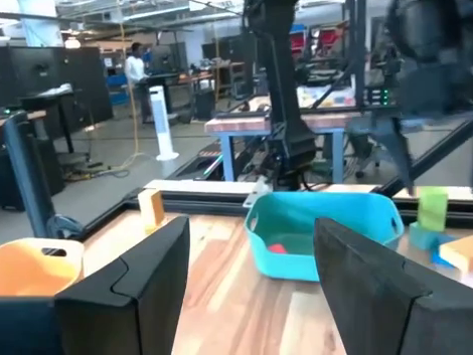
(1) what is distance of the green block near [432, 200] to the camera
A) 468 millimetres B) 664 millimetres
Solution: A) 468 millimetres
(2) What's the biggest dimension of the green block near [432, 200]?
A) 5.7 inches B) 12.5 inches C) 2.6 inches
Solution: C) 2.6 inches
